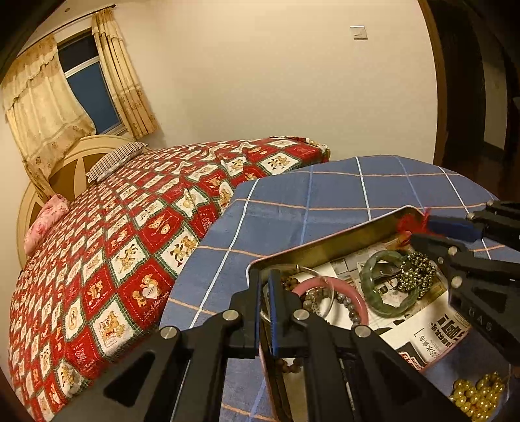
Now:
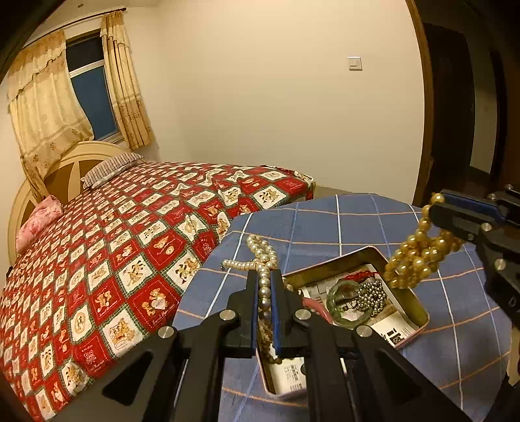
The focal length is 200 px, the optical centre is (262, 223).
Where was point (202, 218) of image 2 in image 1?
[203, 192]
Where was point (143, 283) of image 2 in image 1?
[135, 269]
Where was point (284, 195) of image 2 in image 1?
[296, 161]
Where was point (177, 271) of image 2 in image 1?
[172, 252]
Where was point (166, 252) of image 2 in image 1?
[162, 232]
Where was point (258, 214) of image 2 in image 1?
[265, 179]
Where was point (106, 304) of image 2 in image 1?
[97, 296]
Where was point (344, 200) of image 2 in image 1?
[365, 161]
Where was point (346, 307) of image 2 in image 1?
[385, 289]
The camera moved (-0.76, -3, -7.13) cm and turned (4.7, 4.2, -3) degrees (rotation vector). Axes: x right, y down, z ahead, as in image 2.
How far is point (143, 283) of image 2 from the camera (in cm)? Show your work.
Same point in image 1: (135, 269)
Lens distortion: too large to triangulate
Depth by eye ~ 33.9 cm
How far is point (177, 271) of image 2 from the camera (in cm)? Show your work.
Same point in image 1: (172, 252)
Lens distortion: too large to triangulate
Depth by eye ~ 36.6 cm
